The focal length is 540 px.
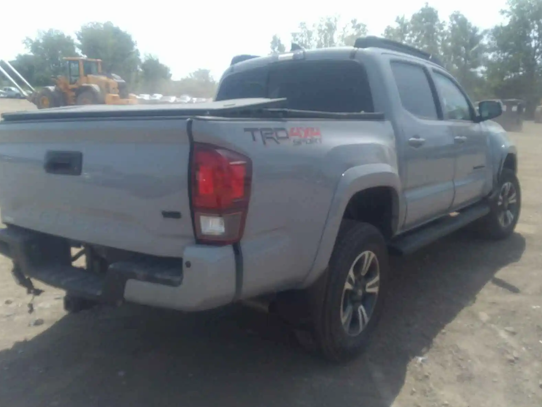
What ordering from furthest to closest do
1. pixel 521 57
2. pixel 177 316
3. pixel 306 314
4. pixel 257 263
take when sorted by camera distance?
1. pixel 521 57
2. pixel 177 316
3. pixel 306 314
4. pixel 257 263

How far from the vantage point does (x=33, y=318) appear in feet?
13.4

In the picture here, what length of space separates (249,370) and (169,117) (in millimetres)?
1699

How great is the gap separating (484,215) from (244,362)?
3.49 metres

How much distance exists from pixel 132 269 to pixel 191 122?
2.59 feet

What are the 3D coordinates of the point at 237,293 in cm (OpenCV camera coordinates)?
(-16, 43, 262)

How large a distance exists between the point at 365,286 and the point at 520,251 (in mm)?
3113

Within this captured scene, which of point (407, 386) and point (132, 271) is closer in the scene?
point (132, 271)

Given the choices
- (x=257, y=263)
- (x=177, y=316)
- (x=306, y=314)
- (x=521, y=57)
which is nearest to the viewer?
(x=257, y=263)

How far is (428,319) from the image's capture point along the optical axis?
13.6 ft

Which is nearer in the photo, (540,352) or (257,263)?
(257,263)

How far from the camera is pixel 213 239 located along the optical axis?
2516mm

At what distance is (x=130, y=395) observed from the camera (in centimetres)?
312

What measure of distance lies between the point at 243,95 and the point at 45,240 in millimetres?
2187

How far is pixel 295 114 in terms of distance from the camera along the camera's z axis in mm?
2911

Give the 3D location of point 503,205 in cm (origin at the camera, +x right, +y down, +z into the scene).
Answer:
(266, 3, 623)

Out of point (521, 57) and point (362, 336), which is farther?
point (521, 57)

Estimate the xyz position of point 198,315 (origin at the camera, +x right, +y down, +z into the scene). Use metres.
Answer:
(-0.55, 0.85, 4.14)

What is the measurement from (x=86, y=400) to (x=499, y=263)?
415cm

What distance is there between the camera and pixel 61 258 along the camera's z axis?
10.7 ft

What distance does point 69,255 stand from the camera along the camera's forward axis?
3.29 metres

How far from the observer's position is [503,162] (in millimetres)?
6087

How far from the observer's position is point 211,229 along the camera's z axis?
2.50 m
